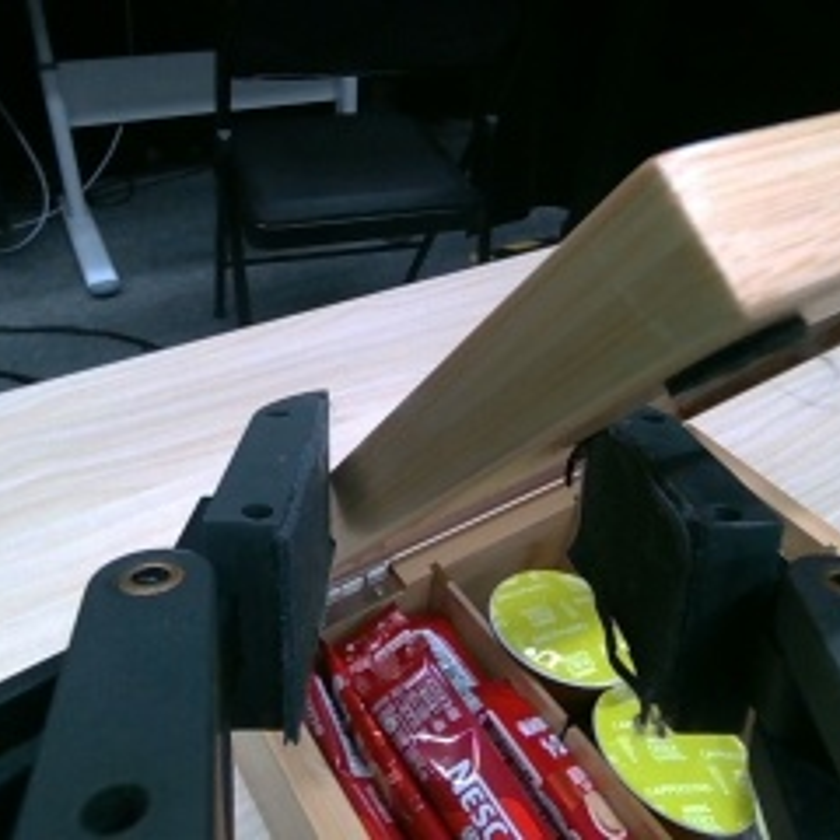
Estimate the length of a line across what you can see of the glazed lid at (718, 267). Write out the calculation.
True size: about 1.4 cm
Opposite edges: (666, 156), (749, 333)
Size in pixels = sqrt((749 - 666)^2 + (333 - 156)^2) = 195 px
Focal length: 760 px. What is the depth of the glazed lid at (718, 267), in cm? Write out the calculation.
Distance = focal length * true size / size in pixels = 760 * 1.4 / 195 = 5.5 cm
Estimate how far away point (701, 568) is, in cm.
7.5
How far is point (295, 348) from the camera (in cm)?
50.1
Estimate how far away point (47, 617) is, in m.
0.330
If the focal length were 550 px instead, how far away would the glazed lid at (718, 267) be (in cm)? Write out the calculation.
Distance = focal length * true size / size in pixels = 550 * 1.4 / 195 = 3.9 cm
